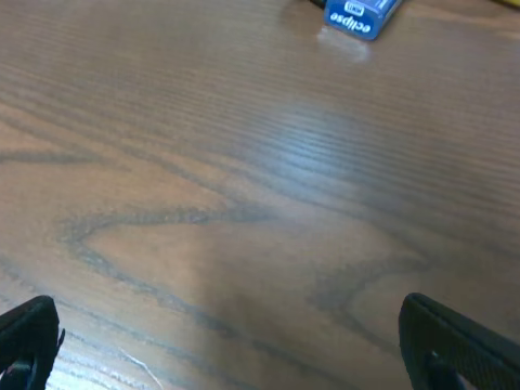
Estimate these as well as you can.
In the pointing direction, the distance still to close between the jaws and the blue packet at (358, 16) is 18.9 cm.
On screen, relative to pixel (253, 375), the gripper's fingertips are higher.
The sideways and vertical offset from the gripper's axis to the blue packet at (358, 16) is 8.9 cm to the right and 8.2 cm up.
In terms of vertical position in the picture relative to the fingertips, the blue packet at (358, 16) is further up.
